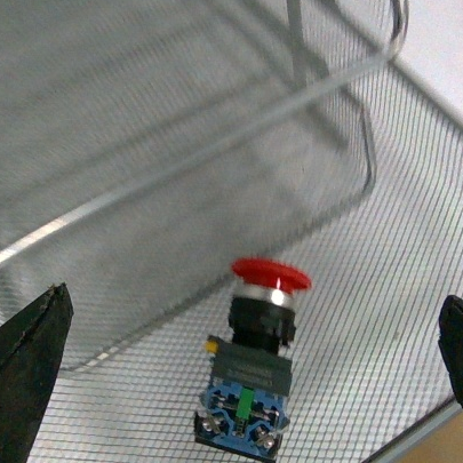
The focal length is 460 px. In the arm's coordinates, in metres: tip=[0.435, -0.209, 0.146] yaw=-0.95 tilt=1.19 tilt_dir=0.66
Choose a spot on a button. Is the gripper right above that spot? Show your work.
Button: at (257, 373)
Going straight down, the gripper lands at: (242, 417)
Offset right in the picture: about 0.008 m
Offset up in the picture: about 0.018 m
Picture right, in the arm's axes = (cos(yaw), sin(yaw)) = (cos(-0.95), sin(-0.95)) = (0.582, -0.813)
Picture up, in the arm's axes = (-sin(yaw), cos(yaw)) = (0.813, 0.582)
Move = offset right * picture right + offset up * picture up = 0.008 * (0.582, -0.813) + 0.018 * (0.813, 0.582) = (0.019, 0.004) m
New position = tip + move = (0.435, -0.209) + (0.019, 0.004) = (0.454, -0.205) m
Distance to move = sqrt(0.019^2 + 0.004^2) = 0.019 m
Lined up (within 0.02 m)? 0.019 < 0.02, so yes
